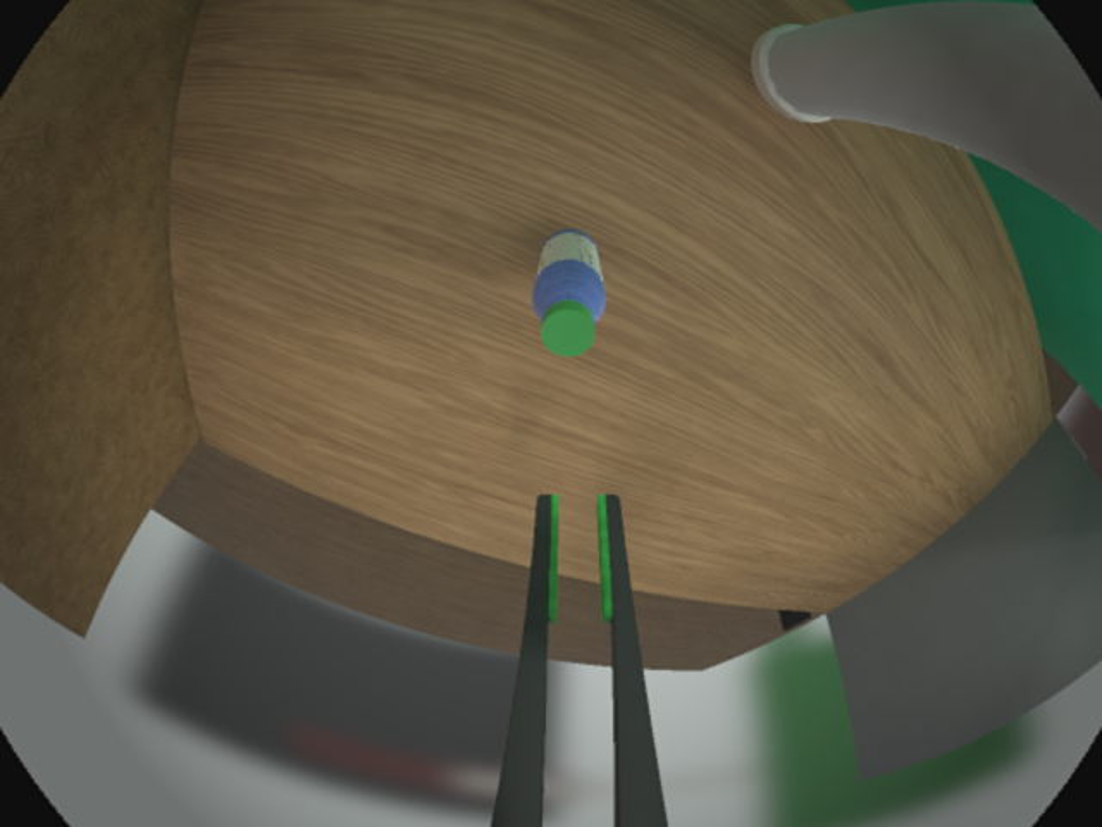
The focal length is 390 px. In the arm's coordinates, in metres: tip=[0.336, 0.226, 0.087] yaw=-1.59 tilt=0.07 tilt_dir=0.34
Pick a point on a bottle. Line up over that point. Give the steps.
Bottle: pixel (569, 292)
Going straight down, the gripper lands at: (576, 328)
Error right in the image ≈ -0.005 m
Error up in the image ≈ 0.011 m
Image right, in the arm's axes = (cos(yaw), sin(yaw)) = (cos(-1.59), sin(-1.59)) = (-0.019, -1.000)
Image up, in the arm's axes = (-sin(yaw), cos(yaw)) = (1.000, -0.019)
Move = error right × image right + error up × image up = -0.005 × (-0.019, -1.000) + 0.011 × (1.000, -0.019) = (0.011, 0.005) m
New position = tip + move = (0.336, 0.226) + (0.011, 0.005) = (0.347, 0.231) m
Distance to move = √(0.011² + 0.005²) = 0.012 m
Already lined up (within 0.02 m)? 0.012 < 0.02, so yes
